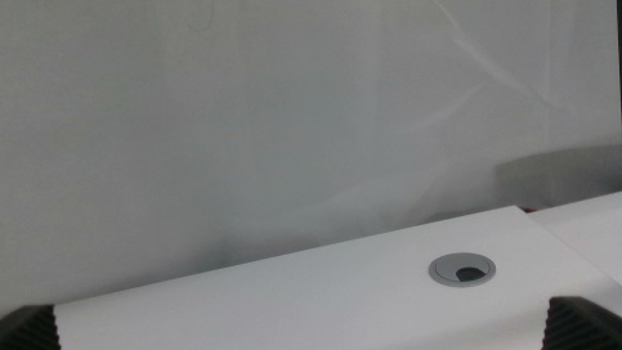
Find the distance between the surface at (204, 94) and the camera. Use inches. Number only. 22.1
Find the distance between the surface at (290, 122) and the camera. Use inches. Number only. 23.4
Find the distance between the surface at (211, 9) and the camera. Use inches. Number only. 21.2
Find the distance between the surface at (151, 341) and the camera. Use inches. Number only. 19.3
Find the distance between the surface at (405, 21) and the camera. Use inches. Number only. 23.6
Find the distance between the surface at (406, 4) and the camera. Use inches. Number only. 23.4
